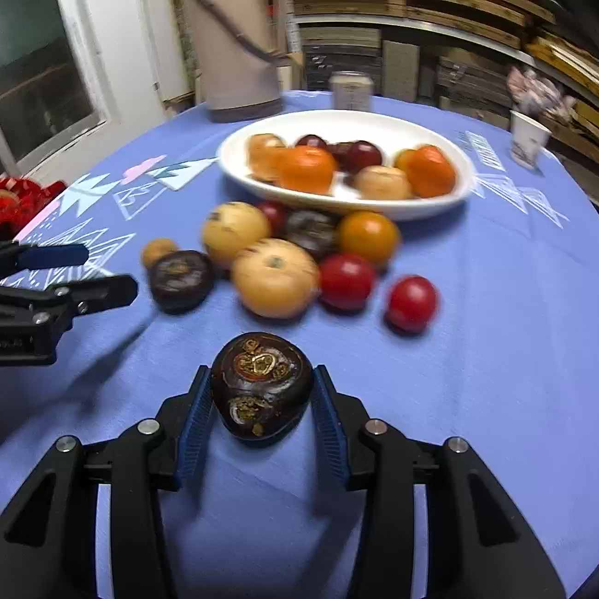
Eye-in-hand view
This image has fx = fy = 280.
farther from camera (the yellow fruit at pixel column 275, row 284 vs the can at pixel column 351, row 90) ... The can.
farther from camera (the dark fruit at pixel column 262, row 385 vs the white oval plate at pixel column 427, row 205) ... The white oval plate.
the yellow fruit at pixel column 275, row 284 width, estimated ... 4.5 cm.
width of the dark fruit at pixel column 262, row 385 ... 4.2 cm.
